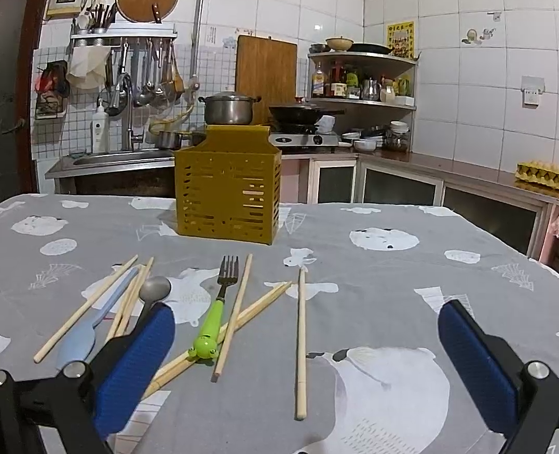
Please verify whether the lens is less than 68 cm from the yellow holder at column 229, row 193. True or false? true
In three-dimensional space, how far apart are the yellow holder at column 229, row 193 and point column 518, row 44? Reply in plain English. Straight line: 185.4 cm.
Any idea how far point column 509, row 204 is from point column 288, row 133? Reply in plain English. Roughly 112.7 cm.
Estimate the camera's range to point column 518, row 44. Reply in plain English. Roughly 119.7 cm from the viewpoint.
